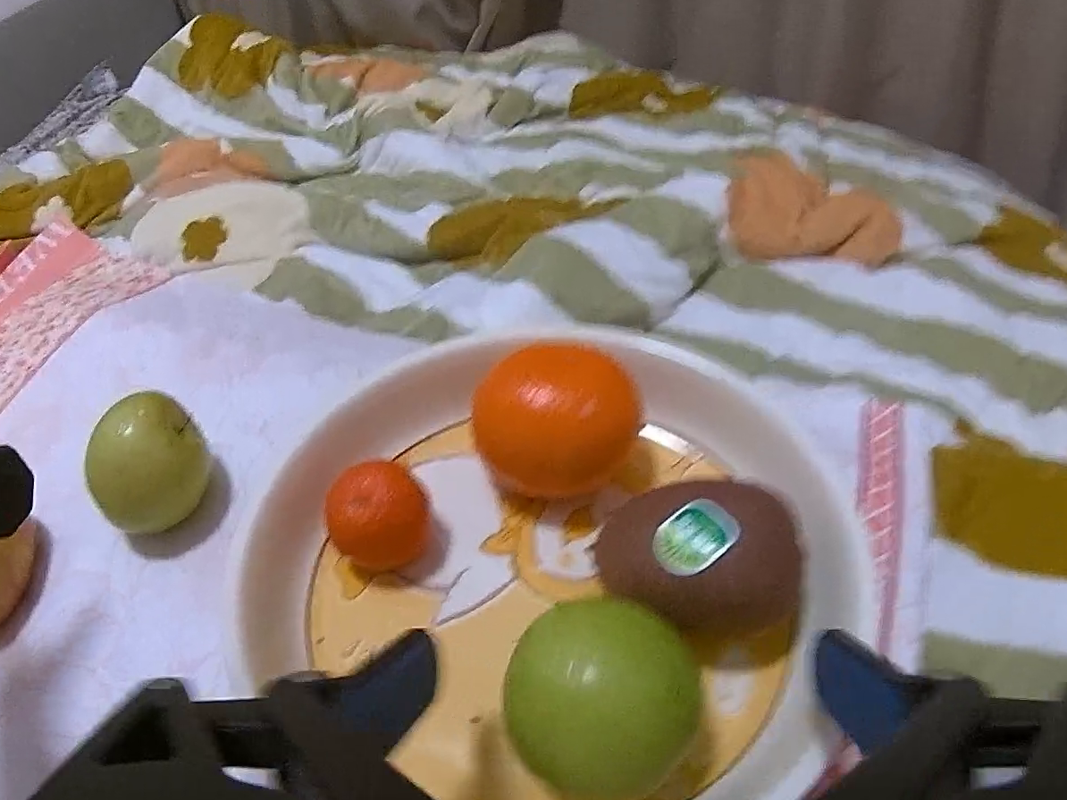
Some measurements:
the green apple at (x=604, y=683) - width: 0.044 m
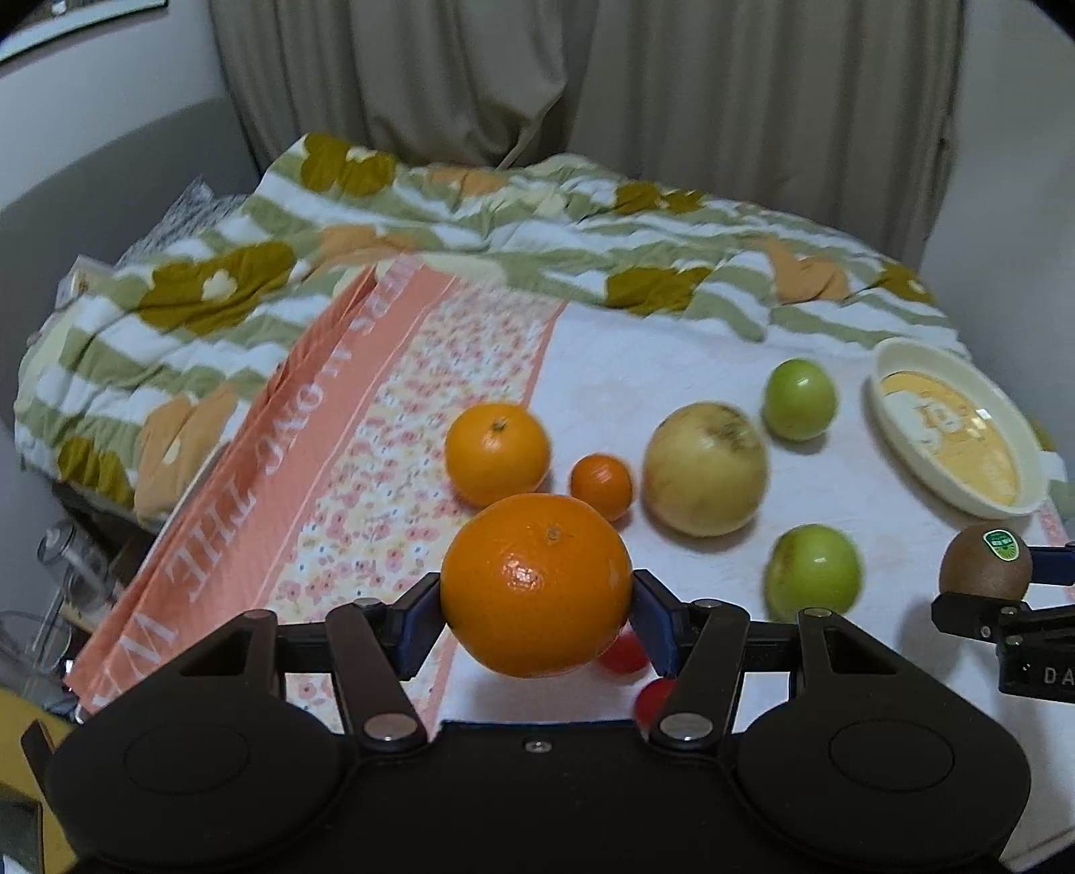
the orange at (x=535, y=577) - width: 0.053 m
